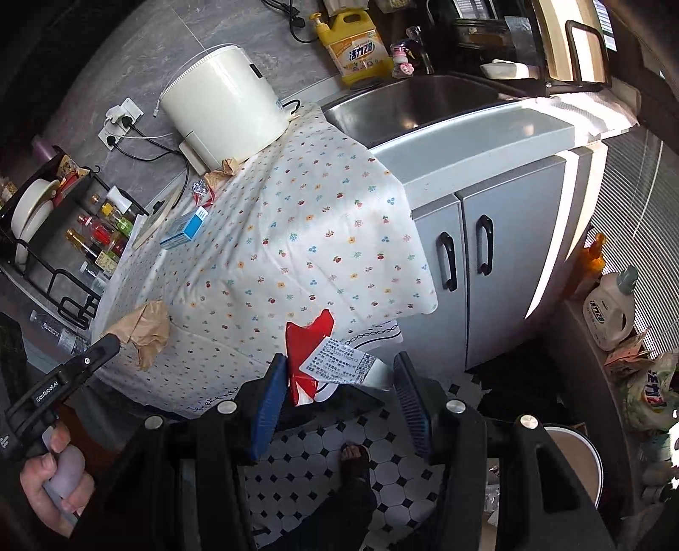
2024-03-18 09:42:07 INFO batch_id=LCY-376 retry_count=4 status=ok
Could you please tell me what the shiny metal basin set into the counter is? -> It is a stainless steel sink.
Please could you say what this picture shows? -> It shows a gripper holding a small red packet with a white label in a kitchen, seen from above.
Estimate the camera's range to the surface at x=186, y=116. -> 36.3cm.
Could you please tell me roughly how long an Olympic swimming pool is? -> About 50 metres.
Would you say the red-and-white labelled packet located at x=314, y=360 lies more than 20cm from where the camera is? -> No.
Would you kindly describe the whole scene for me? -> A gripper holds a red packet with a white printed label in front of a counter covered by a white cloth with small colourful prints. A white appliance stands on the counter near a metal sink, with grey cupboards below and bottles on both sides. The floor has a black-and-white tile pattern, and bright sunlight falls across the right side.
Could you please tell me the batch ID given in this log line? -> The batch ID is LCY-376.
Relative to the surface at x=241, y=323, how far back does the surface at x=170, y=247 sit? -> 10.1cm.
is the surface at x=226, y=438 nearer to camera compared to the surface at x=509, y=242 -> Yes.
